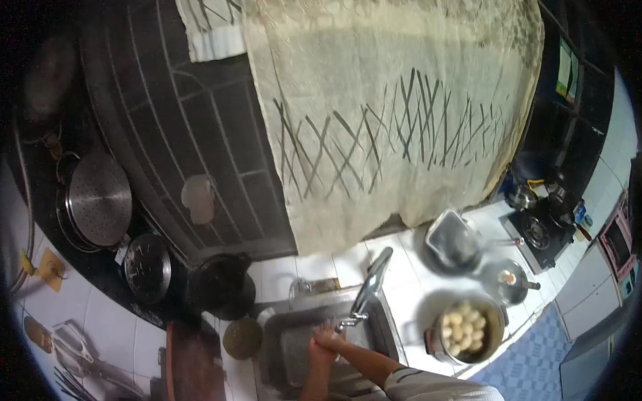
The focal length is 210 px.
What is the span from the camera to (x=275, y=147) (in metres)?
0.472

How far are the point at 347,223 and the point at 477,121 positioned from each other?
587 millimetres

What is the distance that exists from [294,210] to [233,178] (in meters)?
0.280

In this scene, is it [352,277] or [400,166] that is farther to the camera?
[352,277]

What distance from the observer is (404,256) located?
2.666 ft

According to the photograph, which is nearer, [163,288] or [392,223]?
[163,288]

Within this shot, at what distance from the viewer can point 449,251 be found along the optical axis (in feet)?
2.344

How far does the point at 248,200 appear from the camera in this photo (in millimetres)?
763

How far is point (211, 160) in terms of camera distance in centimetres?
64.2

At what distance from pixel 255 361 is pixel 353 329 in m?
0.426

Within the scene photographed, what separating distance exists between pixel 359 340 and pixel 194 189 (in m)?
0.906

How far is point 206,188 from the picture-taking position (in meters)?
0.679

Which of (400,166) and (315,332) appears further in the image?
(400,166)

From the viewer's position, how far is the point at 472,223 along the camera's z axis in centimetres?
79.9

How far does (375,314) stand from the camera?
2.258ft

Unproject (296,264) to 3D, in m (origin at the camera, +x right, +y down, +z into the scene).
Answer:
(-0.100, 0.257, 0.817)

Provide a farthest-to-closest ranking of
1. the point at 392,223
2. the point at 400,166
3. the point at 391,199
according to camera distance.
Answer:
the point at 392,223, the point at 391,199, the point at 400,166

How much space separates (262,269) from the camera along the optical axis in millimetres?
809

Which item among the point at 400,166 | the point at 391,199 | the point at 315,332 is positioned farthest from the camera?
the point at 391,199

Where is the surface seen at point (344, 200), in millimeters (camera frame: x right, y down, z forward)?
(69, -1, 628)

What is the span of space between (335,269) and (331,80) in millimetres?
665

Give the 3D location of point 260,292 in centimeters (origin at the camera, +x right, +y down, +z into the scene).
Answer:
(-23.8, 35.7, 74.6)

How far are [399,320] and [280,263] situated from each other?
0.513 m
